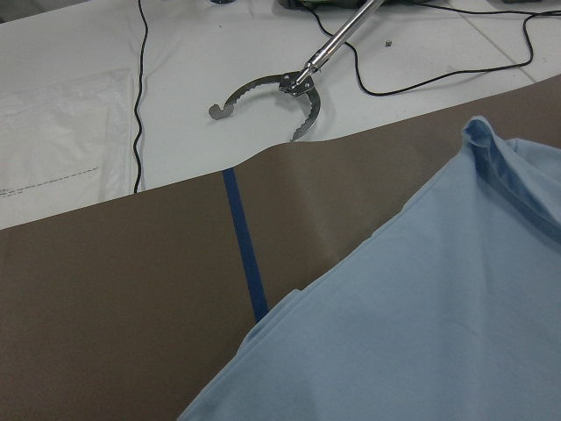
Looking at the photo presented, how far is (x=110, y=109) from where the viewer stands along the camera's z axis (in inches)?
24.05

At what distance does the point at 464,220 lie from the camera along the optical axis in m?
0.29

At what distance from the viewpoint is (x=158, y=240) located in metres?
0.32

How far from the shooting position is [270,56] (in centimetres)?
64.3

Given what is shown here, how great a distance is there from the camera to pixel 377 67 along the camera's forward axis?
59.7 cm

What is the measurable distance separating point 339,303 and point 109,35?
0.71m

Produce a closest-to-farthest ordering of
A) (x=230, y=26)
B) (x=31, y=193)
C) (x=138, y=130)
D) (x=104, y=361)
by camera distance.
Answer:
1. (x=104, y=361)
2. (x=31, y=193)
3. (x=138, y=130)
4. (x=230, y=26)

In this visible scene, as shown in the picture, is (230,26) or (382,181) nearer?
(382,181)

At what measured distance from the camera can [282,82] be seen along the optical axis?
0.56m

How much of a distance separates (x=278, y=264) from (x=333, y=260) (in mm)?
40

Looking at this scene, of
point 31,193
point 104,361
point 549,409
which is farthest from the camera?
point 31,193

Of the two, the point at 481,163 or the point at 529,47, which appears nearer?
the point at 481,163

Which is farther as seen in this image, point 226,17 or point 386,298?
point 226,17

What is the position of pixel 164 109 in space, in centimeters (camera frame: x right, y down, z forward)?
(-17.0, -15.2, 59.6)

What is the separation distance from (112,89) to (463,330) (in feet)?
1.98

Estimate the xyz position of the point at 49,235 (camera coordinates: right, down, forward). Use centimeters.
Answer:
(-19.3, 1.9, 33.9)

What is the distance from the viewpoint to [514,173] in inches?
11.61

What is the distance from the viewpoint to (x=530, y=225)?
0.944ft

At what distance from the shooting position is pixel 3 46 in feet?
2.54

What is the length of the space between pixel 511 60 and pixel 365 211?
42.1cm

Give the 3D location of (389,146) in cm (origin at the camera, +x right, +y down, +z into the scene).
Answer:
(9.4, -5.8, 35.3)

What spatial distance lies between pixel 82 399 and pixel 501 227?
1.002 ft

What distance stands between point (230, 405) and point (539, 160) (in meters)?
0.29
